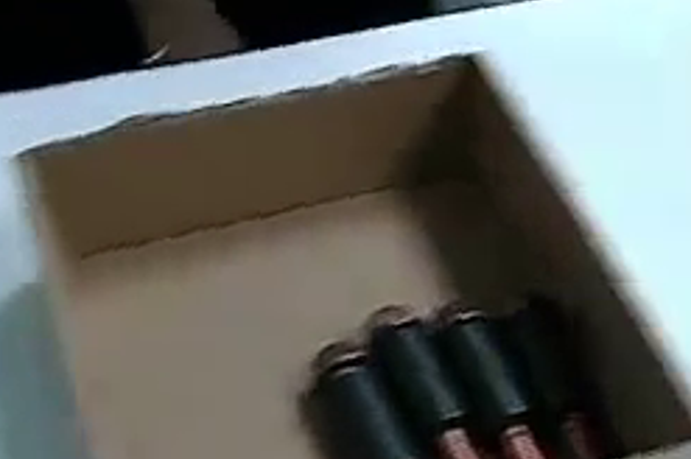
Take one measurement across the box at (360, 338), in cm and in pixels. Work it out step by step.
Real span ≈ 14.9 cm
Opposite edges: (79, 414), (615, 271)
Span in pixels = sqrt((615 - 79)^2 + (414 - 271)^2) = 555 px
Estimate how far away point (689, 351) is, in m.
0.388
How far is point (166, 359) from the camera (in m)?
0.390
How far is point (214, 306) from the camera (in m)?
0.401
